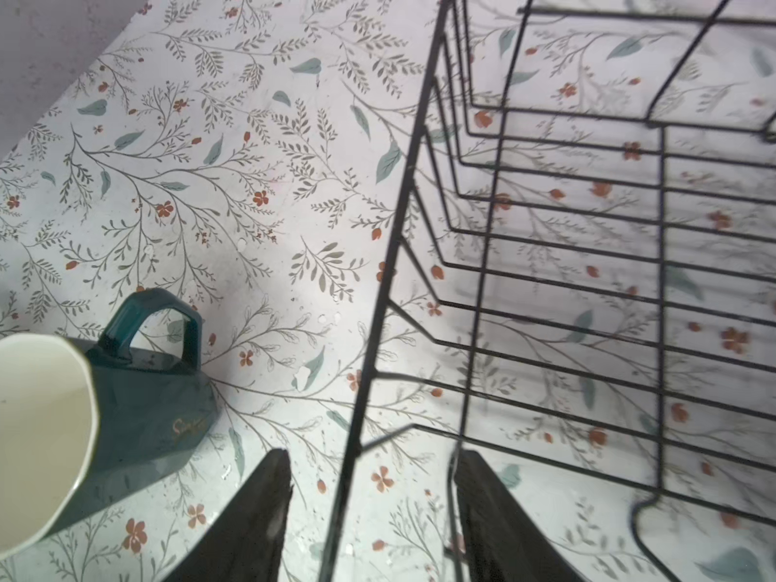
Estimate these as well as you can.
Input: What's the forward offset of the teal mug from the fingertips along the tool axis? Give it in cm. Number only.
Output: 6.5
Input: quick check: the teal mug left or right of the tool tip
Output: left
